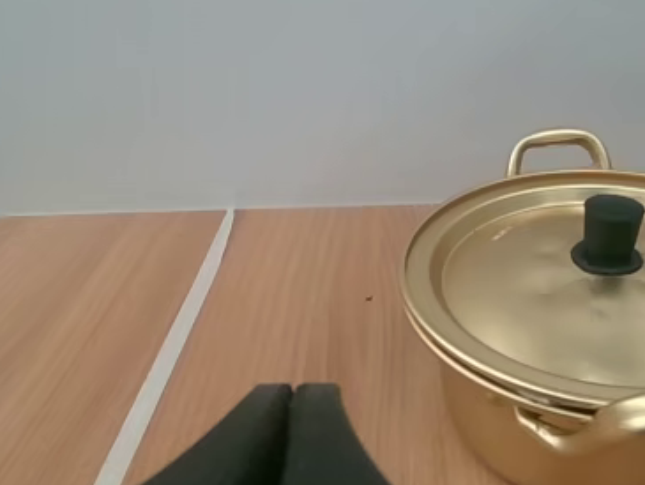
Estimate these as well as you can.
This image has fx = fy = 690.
The surface at (135, 259) closer than 87 cm to the lens?
a) Yes b) No
a) Yes
Of the pot at pixel (624, 356) and the surface at (267, 172), is the latter farther from the camera?
a) Yes b) No
a) Yes
Find the depth of the surface at (529, 2).
a) 42 cm b) 66 cm c) 27 cm
a) 42 cm
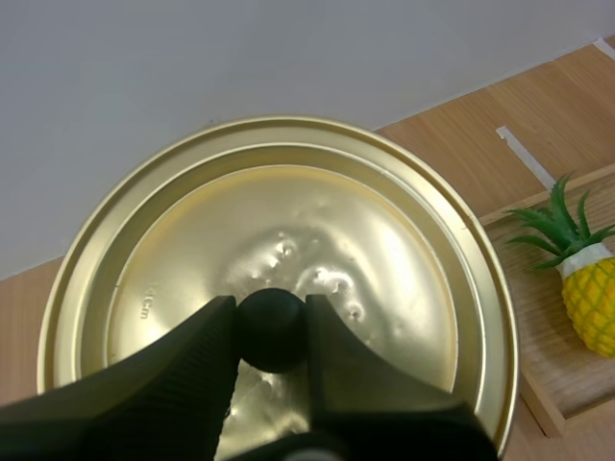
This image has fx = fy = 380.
The surface at (562, 155) closer than 90 cm to the lens?
a) Yes b) No
a) Yes
Of the surface at (52, 254) and the surface at (292, 77), is the latter farther from the camera?
a) Yes b) No
b) No
Find the depth of the surface at (45, 16).
a) 21 cm b) 46 cm
a) 21 cm
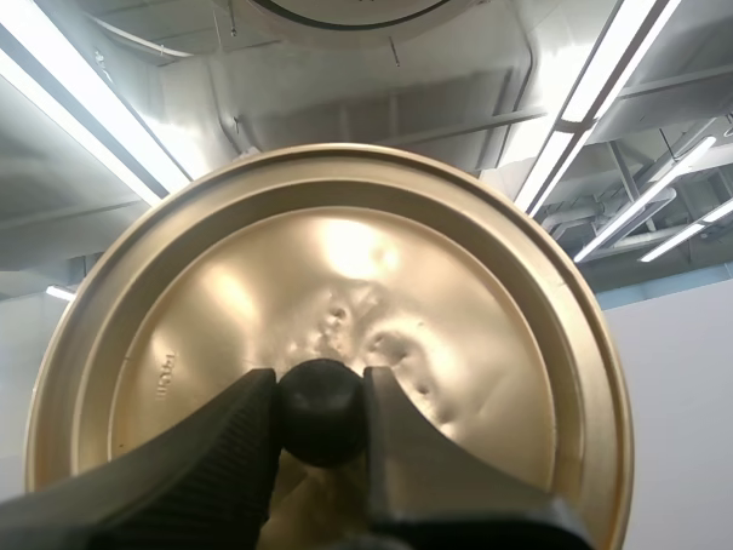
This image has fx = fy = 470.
The surface at (430, 75) closer than 100 cm to the lens?
a) No b) Yes
a) No
Of the surface at (32, 223) and the surface at (470, 39), is the latter farther from the camera?
a) No b) Yes
a) No
Find the depth of the surface at (7, 362).
a) 377 cm b) 200 cm
a) 377 cm
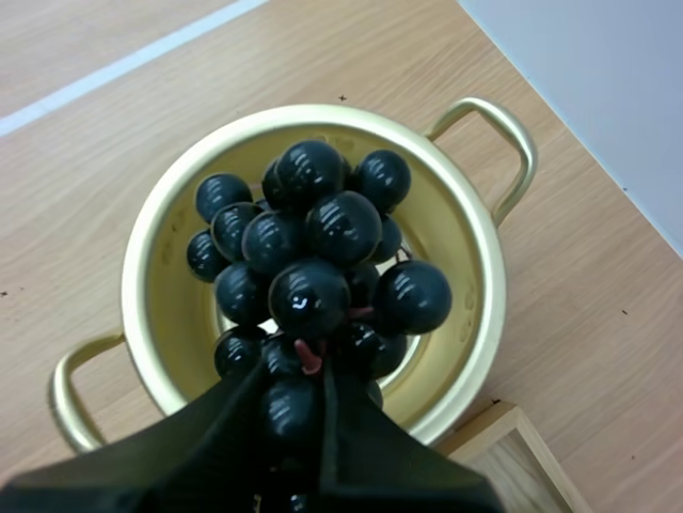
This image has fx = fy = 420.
The surface at (295, 52) closer than 20 cm to the lens?
a) No b) Yes
a) No
Of the surface at (207, 174) and the surface at (44, 404), is the latter farther from the camera?
a) No b) Yes
b) Yes
Find the depth of the surface at (466, 72).
a) 29 cm b) 58 cm
a) 29 cm
